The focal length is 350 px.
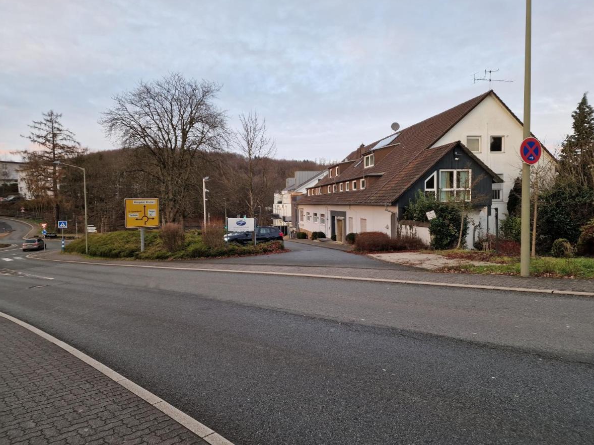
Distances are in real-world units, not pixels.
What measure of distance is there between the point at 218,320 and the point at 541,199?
19980 millimetres

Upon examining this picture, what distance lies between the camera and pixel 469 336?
4.96 metres

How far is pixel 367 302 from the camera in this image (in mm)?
7070

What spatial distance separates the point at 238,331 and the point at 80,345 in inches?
103

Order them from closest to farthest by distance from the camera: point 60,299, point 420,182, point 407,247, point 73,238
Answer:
point 60,299 < point 407,247 < point 420,182 < point 73,238

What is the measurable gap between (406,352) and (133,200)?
21161 millimetres

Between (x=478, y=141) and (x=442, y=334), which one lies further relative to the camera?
(x=478, y=141)

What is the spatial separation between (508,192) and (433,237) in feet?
48.8

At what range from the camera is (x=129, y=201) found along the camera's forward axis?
21.7 m

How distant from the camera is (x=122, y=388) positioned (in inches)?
154

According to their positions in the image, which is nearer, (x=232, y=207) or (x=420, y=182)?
(x=420, y=182)

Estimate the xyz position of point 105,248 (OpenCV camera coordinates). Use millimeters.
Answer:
(-14369, 1965, 26023)

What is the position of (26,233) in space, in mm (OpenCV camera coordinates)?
(-47758, 1869, 61278)

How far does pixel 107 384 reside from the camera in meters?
4.06

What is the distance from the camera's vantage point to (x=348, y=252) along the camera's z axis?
778 inches

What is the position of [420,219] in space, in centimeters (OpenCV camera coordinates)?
(675, -16, 1888)

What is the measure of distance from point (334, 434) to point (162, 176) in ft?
101

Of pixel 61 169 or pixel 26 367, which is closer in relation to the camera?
pixel 26 367

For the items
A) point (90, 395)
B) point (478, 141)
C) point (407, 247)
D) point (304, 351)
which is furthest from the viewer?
point (478, 141)

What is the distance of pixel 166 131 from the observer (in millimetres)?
30787

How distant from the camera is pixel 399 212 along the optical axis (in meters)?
20.7

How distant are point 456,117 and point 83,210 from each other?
181ft

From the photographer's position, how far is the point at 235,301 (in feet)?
25.6
